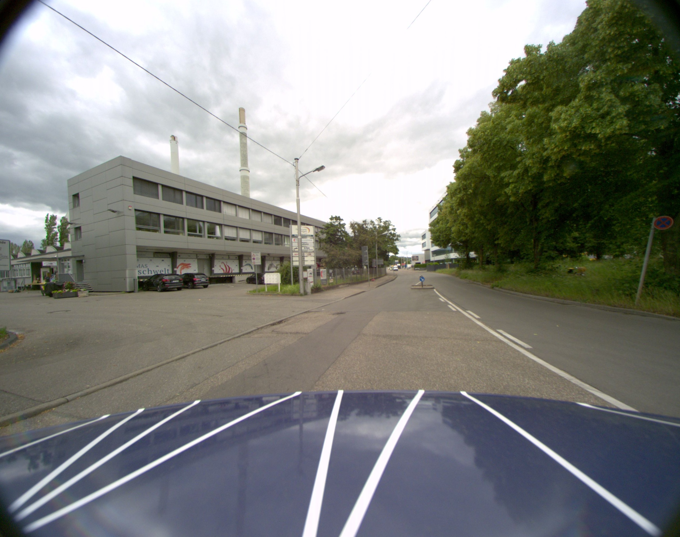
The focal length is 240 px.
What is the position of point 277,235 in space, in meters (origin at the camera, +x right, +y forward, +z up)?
(-11.54, 43.09, 6.39)

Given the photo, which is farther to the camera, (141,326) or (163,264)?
(163,264)

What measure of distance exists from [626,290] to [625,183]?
4.41m

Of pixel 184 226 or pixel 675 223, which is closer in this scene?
pixel 675 223

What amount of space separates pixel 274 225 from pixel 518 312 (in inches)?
1455

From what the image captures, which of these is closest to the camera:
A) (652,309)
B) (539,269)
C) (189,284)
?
(652,309)

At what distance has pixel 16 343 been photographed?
6.84 meters

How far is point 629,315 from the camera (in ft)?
25.7

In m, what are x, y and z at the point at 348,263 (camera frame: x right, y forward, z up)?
(0.88, 27.92, 0.89)

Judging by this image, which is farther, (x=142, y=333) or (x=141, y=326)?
(x=141, y=326)

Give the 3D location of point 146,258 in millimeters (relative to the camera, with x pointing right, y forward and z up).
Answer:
(-21112, 25874, 1366)

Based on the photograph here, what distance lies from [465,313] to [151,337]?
1059cm

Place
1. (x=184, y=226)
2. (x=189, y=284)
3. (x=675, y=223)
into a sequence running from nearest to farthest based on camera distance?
(x=675, y=223) → (x=189, y=284) → (x=184, y=226)

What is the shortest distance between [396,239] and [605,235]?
160ft

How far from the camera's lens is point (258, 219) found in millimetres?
37359

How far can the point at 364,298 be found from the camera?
54.3 feet

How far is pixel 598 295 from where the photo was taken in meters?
9.23

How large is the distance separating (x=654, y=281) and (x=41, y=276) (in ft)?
216

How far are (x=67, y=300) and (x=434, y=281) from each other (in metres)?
36.9

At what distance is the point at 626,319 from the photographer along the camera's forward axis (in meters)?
7.79

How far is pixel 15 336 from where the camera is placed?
25.8 ft

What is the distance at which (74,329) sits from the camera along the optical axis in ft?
28.4

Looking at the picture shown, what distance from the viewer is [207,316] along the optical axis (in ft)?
34.2
